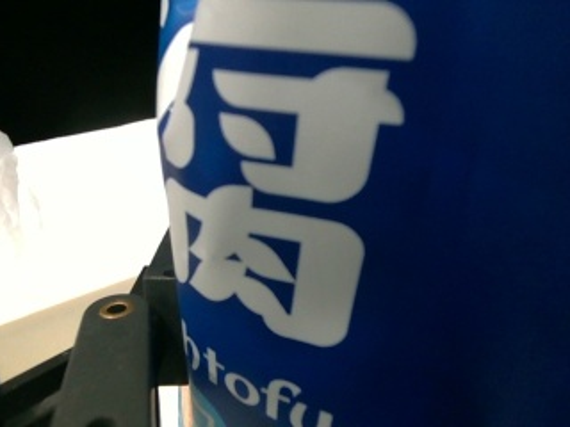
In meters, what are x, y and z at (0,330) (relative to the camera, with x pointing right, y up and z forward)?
(-0.138, -0.057, 0.174)

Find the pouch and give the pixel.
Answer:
[408,214]

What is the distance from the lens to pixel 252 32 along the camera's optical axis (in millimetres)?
44

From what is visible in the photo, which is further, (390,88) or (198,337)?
(198,337)

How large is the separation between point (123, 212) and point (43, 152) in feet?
0.593

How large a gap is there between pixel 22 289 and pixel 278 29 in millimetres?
337

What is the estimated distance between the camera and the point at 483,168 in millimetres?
42

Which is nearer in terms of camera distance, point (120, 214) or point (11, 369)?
point (11, 369)

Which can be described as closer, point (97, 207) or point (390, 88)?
point (390, 88)

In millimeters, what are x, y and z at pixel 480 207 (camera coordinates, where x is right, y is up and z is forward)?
(20, 1, 43)

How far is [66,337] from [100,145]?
0.374 m

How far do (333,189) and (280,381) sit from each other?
0.034 m

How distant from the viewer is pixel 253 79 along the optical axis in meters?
0.046

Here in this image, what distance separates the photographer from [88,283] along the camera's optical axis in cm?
31.0

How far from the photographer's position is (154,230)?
380mm

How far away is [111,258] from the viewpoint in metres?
0.337

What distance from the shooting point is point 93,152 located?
1.613 ft

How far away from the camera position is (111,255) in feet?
1.120
